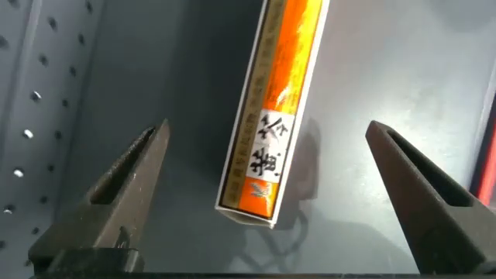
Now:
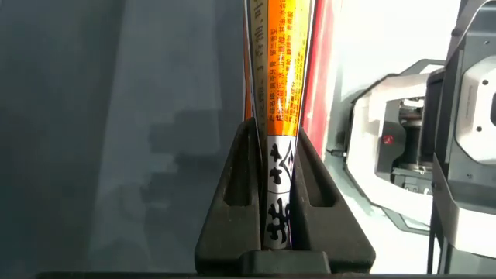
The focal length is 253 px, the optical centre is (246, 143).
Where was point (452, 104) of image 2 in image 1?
out of view
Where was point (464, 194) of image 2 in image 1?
out of view
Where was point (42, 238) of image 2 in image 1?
out of view
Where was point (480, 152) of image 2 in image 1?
out of view
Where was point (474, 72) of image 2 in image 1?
out of view
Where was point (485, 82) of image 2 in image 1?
out of view
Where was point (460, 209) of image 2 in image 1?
out of view
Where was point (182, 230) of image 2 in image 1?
out of view
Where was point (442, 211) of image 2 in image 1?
out of view
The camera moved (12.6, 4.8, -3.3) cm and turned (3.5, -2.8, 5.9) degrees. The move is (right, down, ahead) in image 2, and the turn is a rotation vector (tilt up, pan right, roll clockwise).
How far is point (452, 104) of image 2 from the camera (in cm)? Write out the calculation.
In image 1: out of view, so can't triangulate
Depth ~ 34.2 cm
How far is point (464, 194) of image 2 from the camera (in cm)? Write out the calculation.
In image 1: out of view, so can't triangulate
Depth ~ 31.0 cm
